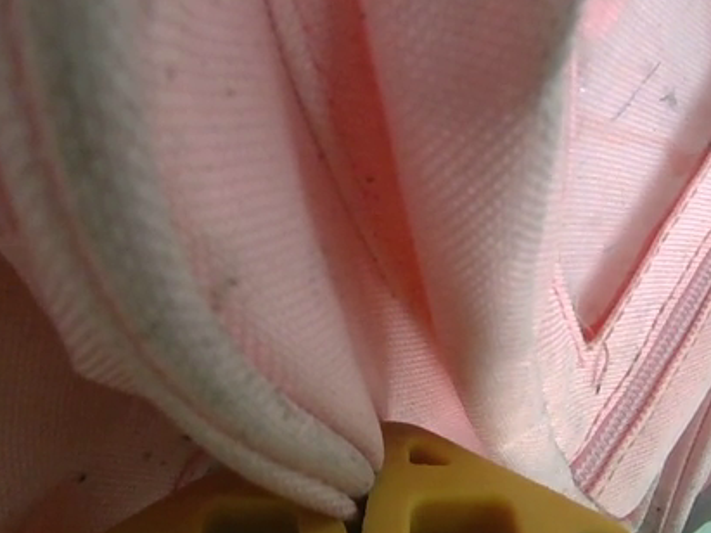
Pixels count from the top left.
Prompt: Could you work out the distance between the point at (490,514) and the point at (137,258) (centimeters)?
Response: That's roughly 4.6 centimeters.

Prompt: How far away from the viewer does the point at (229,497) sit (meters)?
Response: I'd say 0.075 meters.

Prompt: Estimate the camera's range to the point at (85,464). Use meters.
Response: I'd say 0.082 meters.

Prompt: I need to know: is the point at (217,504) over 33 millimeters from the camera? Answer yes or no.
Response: yes

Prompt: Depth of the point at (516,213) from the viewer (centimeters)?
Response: It's 7.6 centimeters away.

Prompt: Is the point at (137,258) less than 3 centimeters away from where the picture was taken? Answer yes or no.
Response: no

